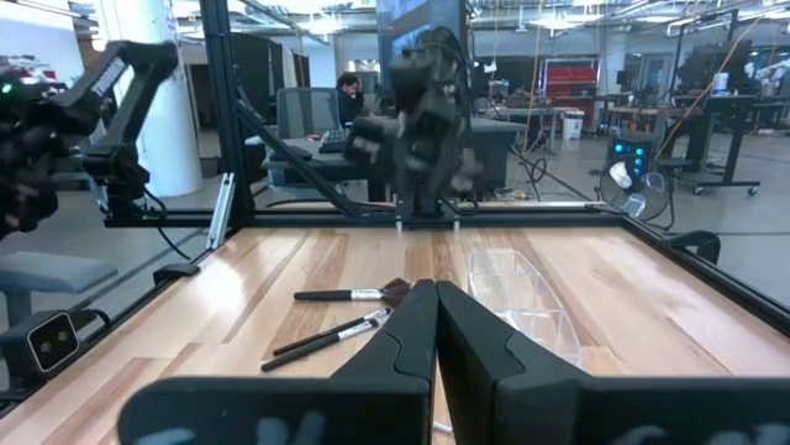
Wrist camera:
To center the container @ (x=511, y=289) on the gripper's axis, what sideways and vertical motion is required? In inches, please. 5.4 inches to the right, 8.1 inches down
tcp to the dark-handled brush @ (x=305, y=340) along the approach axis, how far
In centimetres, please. about 24.0 centimetres
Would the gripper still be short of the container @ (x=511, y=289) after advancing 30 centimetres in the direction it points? yes
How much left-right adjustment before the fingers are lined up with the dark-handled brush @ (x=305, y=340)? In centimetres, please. 10.3 centimetres to the left
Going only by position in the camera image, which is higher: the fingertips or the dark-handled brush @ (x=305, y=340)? the fingertips
